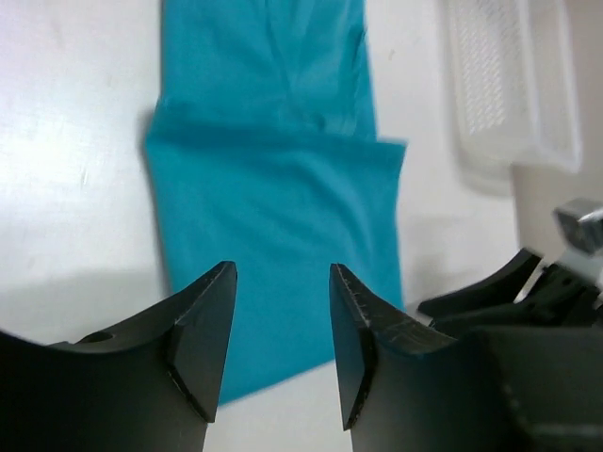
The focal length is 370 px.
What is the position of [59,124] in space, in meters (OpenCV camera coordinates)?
(-0.119, -0.053, 0.186)

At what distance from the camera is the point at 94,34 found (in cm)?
20.0

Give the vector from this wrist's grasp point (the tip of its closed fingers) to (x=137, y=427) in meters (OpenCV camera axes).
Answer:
(-0.023, 0.019, -0.084)

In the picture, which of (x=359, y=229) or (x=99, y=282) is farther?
(x=359, y=229)

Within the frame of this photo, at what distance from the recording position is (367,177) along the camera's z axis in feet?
1.133

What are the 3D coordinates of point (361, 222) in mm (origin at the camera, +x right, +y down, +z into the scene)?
(60, -6, 334)

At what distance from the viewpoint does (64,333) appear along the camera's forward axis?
18.0cm

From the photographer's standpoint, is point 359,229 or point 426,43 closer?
point 359,229

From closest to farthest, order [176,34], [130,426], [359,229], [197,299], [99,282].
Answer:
[130,426]
[197,299]
[99,282]
[176,34]
[359,229]

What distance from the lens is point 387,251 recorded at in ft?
1.173

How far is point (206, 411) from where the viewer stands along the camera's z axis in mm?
106

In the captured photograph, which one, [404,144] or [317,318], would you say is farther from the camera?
[404,144]

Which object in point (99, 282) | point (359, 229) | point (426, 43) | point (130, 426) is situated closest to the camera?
point (130, 426)

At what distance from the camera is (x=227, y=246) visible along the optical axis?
0.800ft

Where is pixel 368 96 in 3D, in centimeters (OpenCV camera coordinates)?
(7.3, -13.1, 36.3)

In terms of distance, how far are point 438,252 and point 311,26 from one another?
0.930 ft

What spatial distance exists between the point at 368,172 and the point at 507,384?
12.79 inches

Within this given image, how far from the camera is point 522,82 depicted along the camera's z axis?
46.4 cm

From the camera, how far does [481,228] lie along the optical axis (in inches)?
20.96

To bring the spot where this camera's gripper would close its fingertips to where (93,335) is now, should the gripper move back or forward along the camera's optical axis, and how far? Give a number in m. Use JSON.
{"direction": "back", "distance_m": 0.073}

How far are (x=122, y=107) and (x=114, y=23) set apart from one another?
0.049 meters

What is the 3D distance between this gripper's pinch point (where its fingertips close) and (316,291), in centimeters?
14.9

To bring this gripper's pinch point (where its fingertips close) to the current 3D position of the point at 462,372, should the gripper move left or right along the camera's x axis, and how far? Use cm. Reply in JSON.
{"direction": "right", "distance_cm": 2.3}

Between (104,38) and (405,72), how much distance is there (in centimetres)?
32.8

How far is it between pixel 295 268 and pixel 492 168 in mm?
450

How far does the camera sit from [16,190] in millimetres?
171

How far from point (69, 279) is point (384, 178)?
27.9cm
